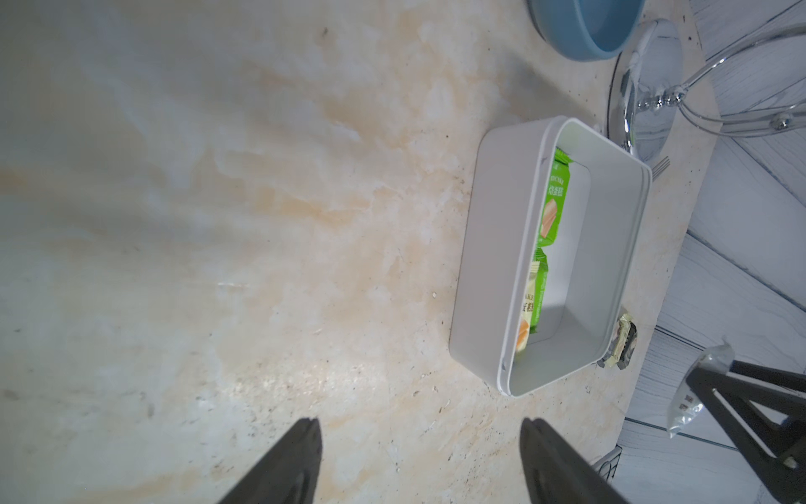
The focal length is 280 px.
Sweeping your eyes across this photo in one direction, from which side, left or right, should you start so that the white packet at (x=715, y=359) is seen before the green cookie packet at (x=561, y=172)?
Right
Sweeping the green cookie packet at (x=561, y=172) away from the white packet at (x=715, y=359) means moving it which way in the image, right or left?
Left
